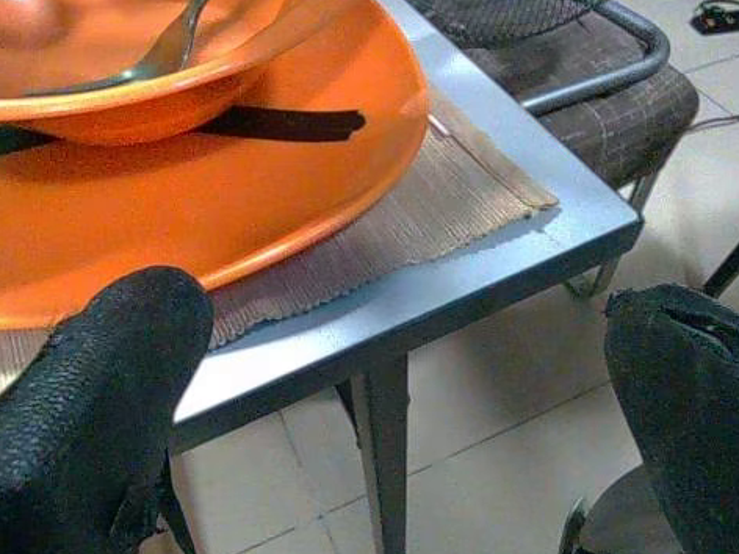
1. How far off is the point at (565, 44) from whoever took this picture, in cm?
67.3
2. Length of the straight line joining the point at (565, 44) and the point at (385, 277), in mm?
584
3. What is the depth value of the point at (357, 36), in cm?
22.4
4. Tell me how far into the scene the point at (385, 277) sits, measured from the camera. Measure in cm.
18.5
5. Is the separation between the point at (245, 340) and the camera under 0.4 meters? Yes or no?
Yes
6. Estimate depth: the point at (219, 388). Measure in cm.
16.6
